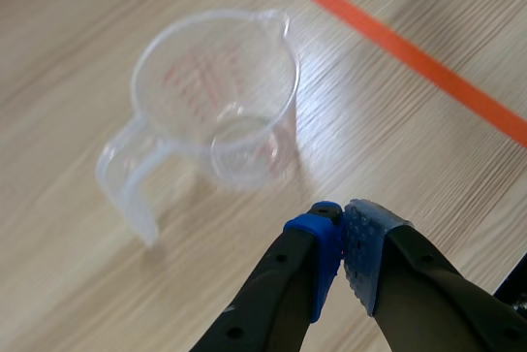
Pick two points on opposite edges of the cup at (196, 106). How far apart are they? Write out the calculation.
Real span ≈ 11.0 cm
Opposite edges: (158, 35), (240, 186)
Span in the image = sqrt((240 - 158)^2 + (186 - 35)^2) = 172 px
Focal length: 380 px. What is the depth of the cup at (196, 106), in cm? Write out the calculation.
Depth = focal length * real span / span in the image = 380 * 11.0 / 172 = 24.3 cm
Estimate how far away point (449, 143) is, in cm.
28.2
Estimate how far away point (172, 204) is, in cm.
27.6
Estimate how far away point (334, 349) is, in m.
0.236
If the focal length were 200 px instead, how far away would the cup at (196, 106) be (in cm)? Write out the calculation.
Depth = focal length * real span / span in the image = 200 * 11.0 / 172 = 12.8 cm
